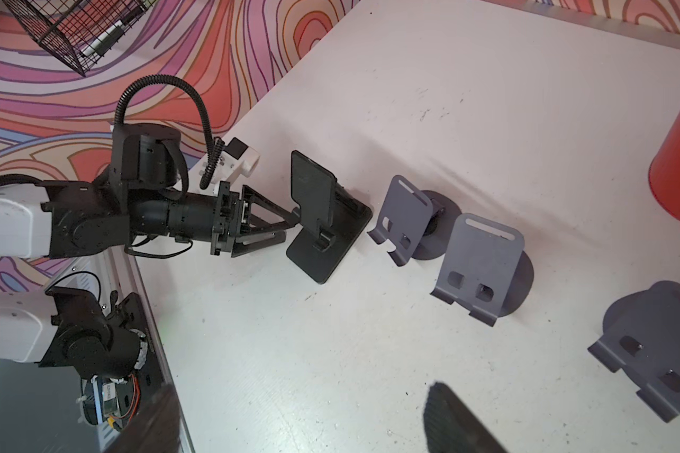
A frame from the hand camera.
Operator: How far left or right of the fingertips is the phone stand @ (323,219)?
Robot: Right by 1.8 centimetres.
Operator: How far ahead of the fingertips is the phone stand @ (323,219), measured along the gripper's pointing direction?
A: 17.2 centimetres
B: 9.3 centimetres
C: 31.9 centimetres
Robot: C
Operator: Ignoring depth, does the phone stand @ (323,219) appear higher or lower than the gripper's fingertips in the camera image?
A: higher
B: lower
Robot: A
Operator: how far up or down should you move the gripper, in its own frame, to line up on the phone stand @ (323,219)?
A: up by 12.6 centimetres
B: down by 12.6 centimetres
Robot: B
